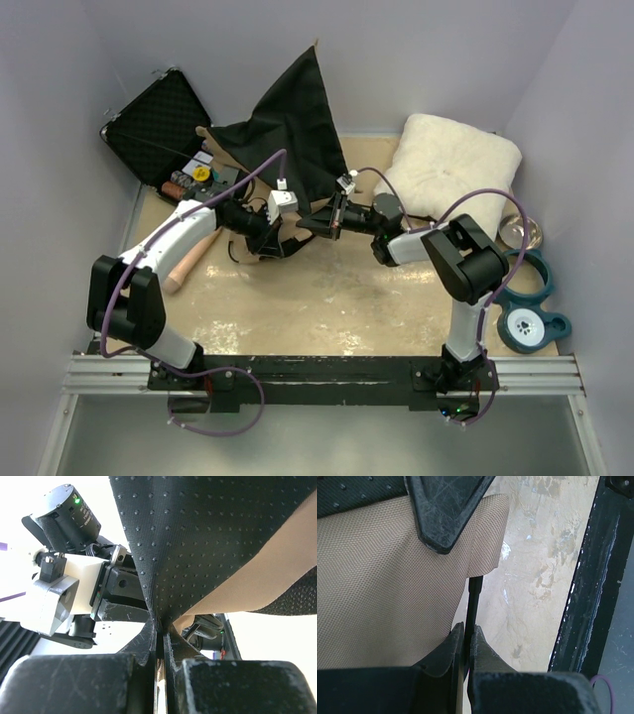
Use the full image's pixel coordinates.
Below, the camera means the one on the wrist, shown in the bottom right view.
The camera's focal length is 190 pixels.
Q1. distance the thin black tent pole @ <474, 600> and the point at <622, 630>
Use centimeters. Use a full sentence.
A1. A straight line from the thin black tent pole @ <474, 600> to the point at <622, 630> would be 40.4 cm long.

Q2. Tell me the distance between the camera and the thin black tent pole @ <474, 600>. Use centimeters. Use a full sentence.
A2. In camera coordinates, the thin black tent pole @ <474, 600> has a depth of 11.0 cm.

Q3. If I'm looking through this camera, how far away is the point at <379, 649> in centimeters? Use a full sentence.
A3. The point at <379, 649> has a depth from the camera of 11.1 cm.

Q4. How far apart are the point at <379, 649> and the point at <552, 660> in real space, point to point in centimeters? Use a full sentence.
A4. The segment joining the point at <379, 649> and the point at <552, 660> has a length of 30.0 cm.

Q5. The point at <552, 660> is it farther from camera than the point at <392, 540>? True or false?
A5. True.

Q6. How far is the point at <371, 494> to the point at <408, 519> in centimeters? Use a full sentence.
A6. The straight-line distance between the point at <371, 494> and the point at <408, 519> is 1.6 cm.

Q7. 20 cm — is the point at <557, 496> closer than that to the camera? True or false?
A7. False.

